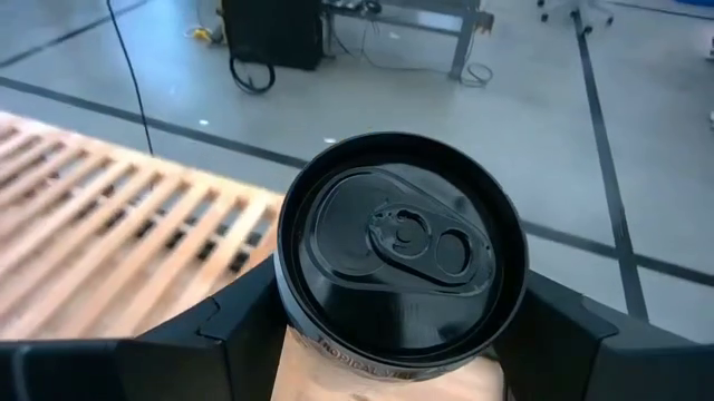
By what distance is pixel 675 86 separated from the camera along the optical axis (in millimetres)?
2750

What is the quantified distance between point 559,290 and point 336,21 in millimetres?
3018

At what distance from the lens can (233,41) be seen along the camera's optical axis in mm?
2273

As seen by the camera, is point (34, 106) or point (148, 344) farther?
point (34, 106)

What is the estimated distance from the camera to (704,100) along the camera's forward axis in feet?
8.603

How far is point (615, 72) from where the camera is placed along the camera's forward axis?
2.824 m

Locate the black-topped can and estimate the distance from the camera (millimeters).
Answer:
(401, 251), 79 millimeters

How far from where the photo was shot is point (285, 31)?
2238mm

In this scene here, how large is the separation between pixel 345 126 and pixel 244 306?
6.774 feet

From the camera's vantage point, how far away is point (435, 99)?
2.362 metres

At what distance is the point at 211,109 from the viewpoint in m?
2.111

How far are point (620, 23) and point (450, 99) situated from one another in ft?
8.232

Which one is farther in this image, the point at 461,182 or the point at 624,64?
the point at 624,64

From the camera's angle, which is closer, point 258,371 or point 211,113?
point 258,371

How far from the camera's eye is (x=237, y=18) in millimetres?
2171

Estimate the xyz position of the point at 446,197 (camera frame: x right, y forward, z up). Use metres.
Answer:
(0.023, 0.089, 0.001)

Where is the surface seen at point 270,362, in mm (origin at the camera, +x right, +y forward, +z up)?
(-19, 82, -36)

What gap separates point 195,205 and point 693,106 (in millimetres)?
3484
